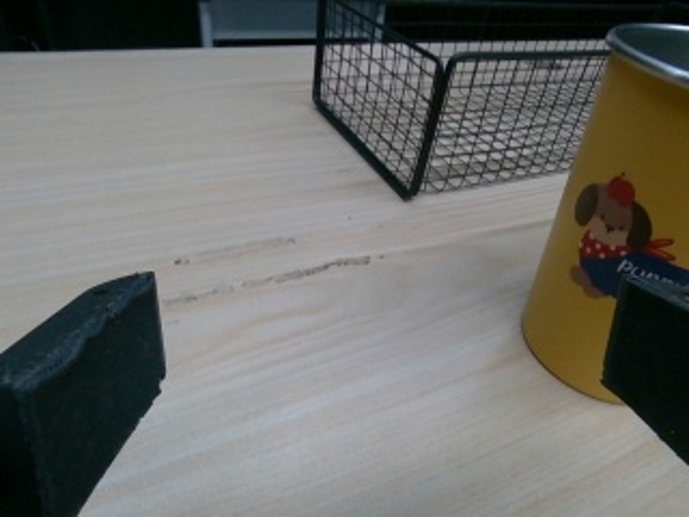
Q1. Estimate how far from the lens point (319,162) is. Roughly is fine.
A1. 29cm

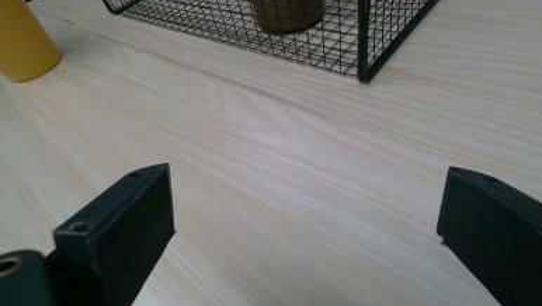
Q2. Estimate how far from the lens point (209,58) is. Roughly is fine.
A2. 29cm

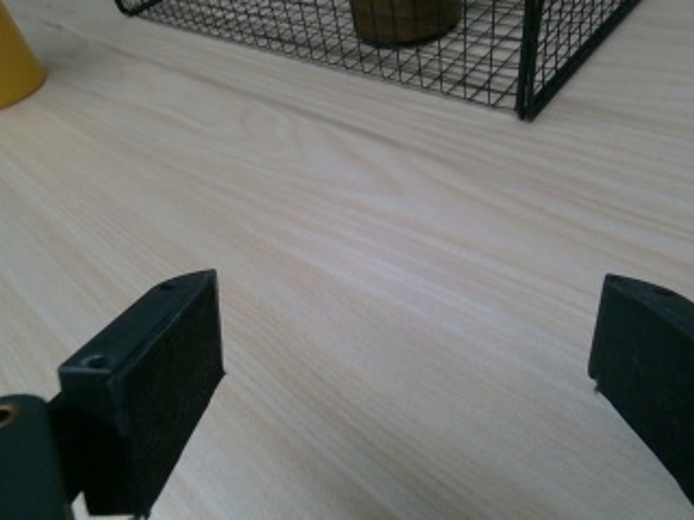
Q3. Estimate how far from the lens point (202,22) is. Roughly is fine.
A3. 37cm

